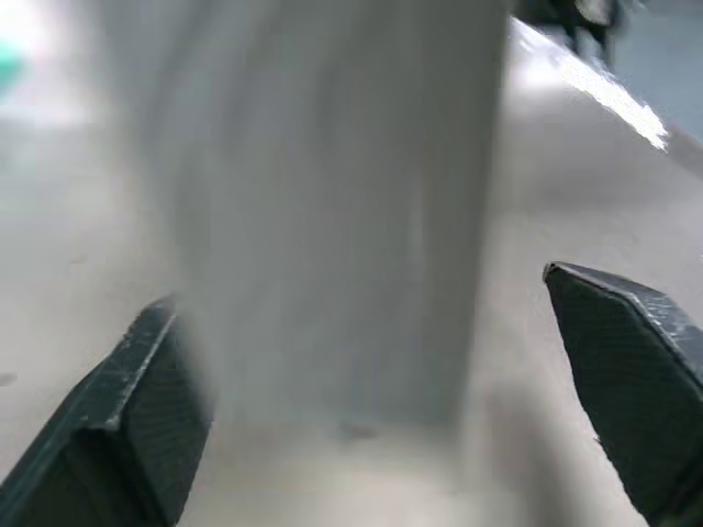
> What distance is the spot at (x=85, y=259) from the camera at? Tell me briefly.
Around 5.0 in.
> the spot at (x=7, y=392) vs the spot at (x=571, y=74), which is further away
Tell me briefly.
The spot at (x=571, y=74) is further away.
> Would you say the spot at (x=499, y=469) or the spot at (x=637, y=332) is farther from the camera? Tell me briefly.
It's the spot at (x=499, y=469).
